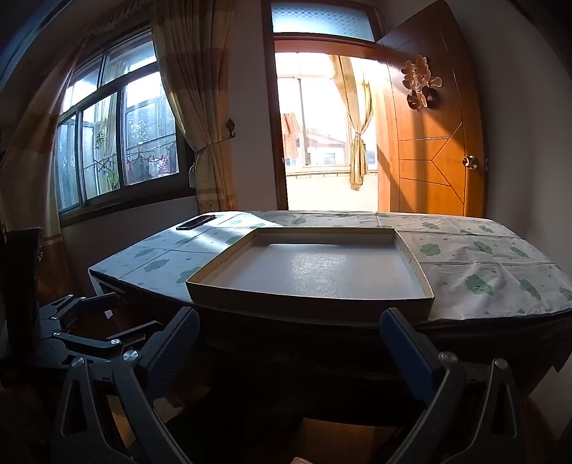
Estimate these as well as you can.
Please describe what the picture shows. The picture shows a shallow, empty tray on a covered table in a room with a curtained window and an open door, with dark gripper fingers in the foreground.
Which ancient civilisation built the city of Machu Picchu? The Inca civilisation
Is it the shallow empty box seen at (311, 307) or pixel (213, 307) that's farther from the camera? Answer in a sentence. As for the shallow empty box seen at (311, 307) and pixel (213, 307), the farther away is pixel (213, 307).
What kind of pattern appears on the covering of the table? The table covering has scattered green, leaf-like motifs on a pale background.
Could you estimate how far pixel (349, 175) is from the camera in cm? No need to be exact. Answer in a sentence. Pixel (349, 175) sits 252 centimeters from the camera.
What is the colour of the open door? The open door is orange-brown.
